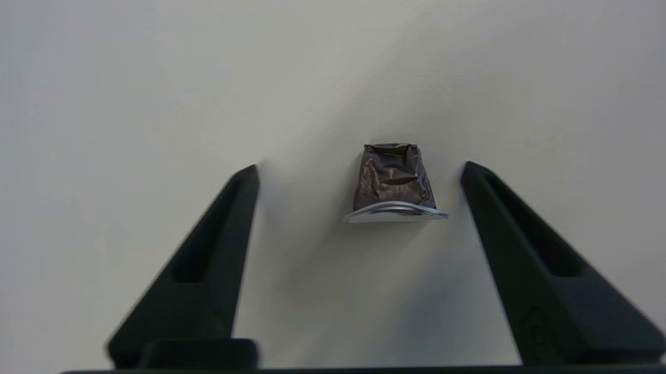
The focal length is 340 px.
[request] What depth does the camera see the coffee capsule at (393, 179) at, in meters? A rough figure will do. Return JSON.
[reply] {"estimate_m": 0.11}
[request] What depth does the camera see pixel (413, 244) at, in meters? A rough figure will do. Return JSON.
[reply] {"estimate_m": 0.13}
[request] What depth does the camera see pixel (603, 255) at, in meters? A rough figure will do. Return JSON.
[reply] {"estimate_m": 0.13}
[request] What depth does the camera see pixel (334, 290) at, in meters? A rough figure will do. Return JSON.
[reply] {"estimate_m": 0.14}
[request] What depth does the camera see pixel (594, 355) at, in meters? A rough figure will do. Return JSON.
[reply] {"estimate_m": 0.06}
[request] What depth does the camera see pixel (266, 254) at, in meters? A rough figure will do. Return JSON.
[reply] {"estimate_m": 0.14}
